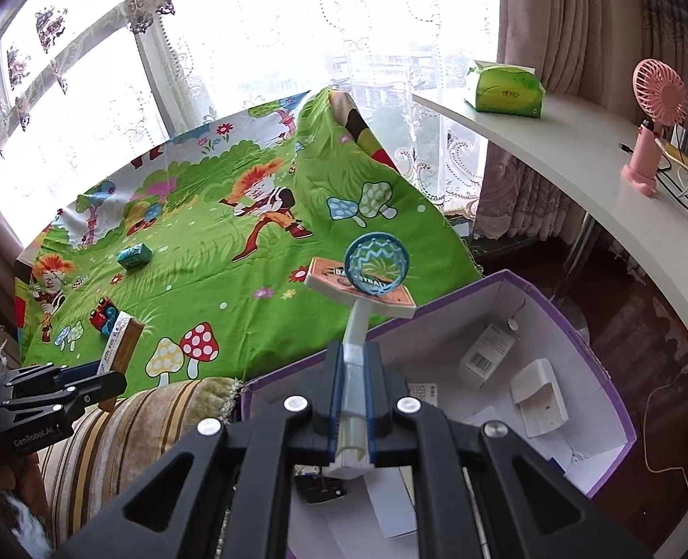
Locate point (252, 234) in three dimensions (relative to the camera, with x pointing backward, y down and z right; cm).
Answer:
(-41.1, -6.7, -13.8)

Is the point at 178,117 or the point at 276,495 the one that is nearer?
the point at 276,495

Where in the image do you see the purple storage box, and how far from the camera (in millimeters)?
(544, 333), 248 millimeters

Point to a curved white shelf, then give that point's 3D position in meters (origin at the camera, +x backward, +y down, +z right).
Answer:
[582,148], at (-0.279, -0.195, 0.356)

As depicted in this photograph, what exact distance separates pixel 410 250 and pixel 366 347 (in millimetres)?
225

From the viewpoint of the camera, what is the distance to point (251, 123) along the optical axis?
23.11 inches

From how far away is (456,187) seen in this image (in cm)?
93.2

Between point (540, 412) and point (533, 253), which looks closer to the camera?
point (540, 412)

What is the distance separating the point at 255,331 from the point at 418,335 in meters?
0.171

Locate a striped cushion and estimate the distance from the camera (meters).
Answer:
(132, 426), 0.160 meters

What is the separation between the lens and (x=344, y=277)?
14.7 centimetres

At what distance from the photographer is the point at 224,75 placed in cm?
53.0

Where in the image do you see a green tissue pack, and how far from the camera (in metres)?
(506, 90), 0.344 metres

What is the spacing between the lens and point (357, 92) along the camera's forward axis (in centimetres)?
61.2

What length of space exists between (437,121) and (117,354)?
0.830 metres

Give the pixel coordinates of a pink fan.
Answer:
[654,119]

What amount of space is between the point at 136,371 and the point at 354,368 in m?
0.325

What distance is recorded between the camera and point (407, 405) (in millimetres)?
75

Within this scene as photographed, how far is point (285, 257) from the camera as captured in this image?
0.360 metres

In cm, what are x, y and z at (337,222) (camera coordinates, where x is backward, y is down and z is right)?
(-35.0, -7.0, -0.8)

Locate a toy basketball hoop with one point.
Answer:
[375, 265]

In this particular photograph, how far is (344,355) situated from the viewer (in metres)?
0.112

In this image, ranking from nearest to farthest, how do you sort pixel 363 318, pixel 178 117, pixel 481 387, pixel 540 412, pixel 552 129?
pixel 363 318
pixel 540 412
pixel 481 387
pixel 552 129
pixel 178 117
